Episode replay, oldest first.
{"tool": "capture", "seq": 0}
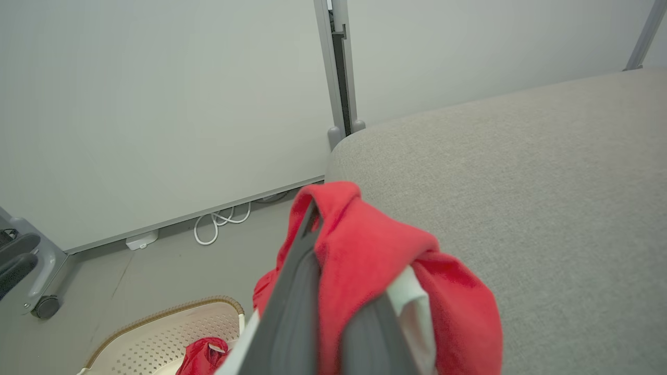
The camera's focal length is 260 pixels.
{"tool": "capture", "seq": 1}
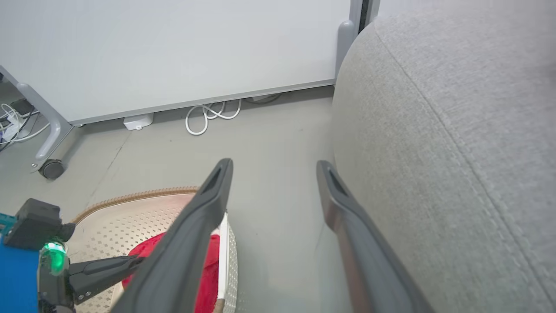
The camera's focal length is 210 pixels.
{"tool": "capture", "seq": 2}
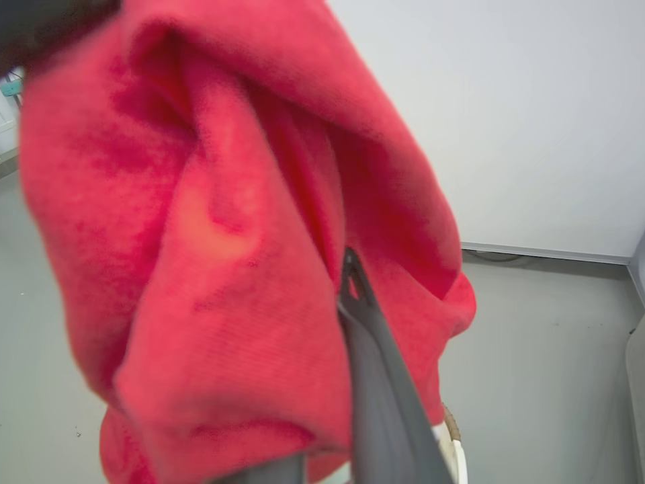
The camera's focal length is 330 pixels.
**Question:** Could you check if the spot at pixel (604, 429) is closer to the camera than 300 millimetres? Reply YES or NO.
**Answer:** NO.

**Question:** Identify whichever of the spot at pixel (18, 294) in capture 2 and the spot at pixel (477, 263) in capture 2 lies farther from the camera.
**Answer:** The spot at pixel (18, 294) in capture 2.

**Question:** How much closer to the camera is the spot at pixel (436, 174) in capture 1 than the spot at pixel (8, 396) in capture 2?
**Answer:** 568 millimetres.

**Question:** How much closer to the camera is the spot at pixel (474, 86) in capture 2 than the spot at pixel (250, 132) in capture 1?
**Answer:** 154 millimetres.

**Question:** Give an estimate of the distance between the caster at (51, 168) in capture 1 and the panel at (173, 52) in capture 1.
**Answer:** Roughly 531 millimetres.

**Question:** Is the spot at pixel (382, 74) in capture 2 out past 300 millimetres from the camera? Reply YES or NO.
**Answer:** YES.

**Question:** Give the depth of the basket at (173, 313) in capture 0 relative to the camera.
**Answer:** Roughly 464 millimetres.

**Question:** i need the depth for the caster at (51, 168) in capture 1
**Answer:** Roughly 623 millimetres.

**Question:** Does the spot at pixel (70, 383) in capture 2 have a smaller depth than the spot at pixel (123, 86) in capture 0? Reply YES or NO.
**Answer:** NO.

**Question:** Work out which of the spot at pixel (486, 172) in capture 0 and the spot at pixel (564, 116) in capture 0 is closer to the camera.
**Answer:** The spot at pixel (486, 172) in capture 0.

